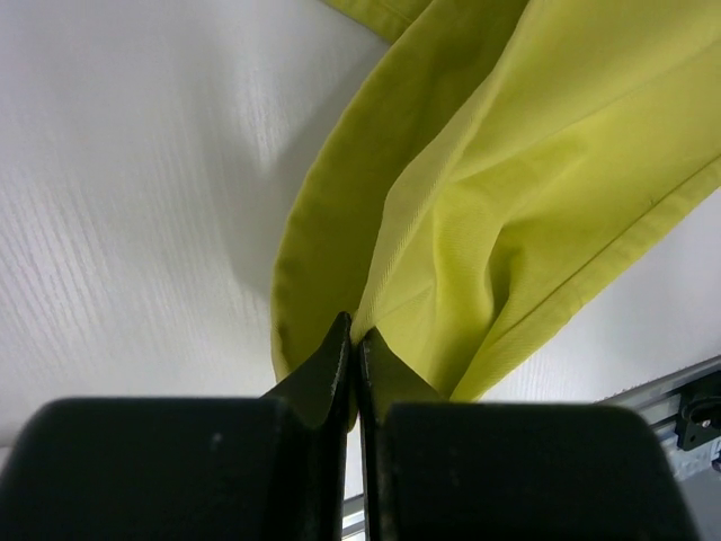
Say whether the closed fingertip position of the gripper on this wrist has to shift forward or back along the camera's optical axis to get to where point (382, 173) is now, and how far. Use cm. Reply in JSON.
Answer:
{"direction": "forward", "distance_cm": 4.9}

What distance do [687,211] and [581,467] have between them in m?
0.277

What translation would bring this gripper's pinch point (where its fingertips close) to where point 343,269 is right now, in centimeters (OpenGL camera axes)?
(-0.5, 2.0, -5.4)

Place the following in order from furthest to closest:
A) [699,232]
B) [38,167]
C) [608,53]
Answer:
1. [699,232]
2. [608,53]
3. [38,167]

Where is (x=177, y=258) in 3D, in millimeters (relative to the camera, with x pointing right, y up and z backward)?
(-82, 6, -197)

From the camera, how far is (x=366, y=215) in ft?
0.659

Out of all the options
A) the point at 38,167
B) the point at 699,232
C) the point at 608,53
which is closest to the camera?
the point at 38,167

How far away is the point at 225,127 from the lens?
0.607 ft

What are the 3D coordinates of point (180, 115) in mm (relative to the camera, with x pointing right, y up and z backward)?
(-73, 64, -178)

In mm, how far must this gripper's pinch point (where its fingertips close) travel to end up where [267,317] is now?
84

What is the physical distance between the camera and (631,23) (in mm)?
190

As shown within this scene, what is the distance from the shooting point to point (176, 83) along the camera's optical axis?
6.83 inches

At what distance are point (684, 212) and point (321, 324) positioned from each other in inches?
8.37

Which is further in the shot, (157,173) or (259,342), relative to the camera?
(259,342)

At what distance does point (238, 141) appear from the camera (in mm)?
189

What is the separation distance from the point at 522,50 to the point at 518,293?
0.117 meters

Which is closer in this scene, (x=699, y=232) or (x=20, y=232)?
(x=20, y=232)

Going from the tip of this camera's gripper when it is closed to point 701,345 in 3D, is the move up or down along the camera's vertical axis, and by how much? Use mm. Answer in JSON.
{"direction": "down", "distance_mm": 42}

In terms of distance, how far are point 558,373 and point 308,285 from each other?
207 mm

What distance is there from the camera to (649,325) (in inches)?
12.91

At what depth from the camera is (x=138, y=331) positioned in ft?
0.661

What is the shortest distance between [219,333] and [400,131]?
0.128 meters

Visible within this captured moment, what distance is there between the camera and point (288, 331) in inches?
7.96

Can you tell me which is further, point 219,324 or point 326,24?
point 219,324

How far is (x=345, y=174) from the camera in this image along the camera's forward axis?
0.197 metres

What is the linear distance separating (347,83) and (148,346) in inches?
5.94

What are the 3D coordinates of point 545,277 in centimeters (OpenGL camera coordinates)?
(9.9, -0.3, -23.6)
